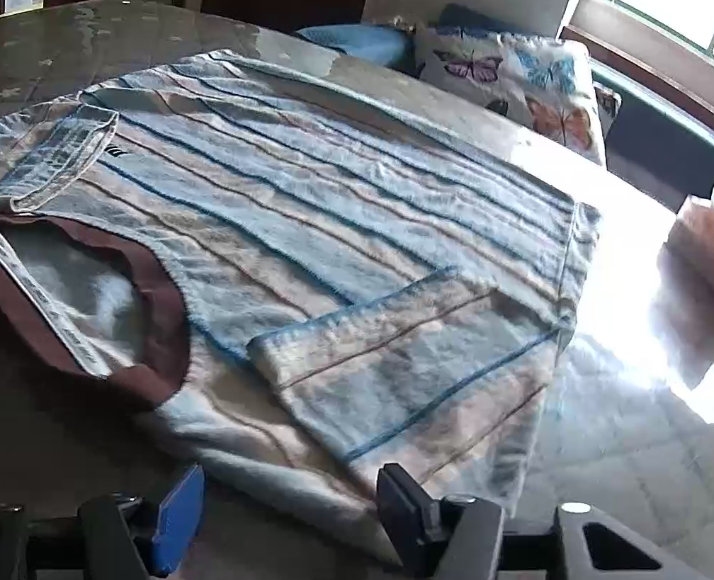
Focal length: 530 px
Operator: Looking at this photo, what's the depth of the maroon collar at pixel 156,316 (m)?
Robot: 0.210m
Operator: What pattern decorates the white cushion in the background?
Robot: Colourful butterflies
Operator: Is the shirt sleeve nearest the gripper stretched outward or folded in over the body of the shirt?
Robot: Folded in over the body
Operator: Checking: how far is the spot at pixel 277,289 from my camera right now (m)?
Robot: 0.247m
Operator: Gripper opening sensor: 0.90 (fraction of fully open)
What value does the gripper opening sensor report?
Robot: 0.90 of fully open
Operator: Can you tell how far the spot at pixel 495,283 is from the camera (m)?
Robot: 0.306m
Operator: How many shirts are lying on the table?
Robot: There is one shirt on the table.
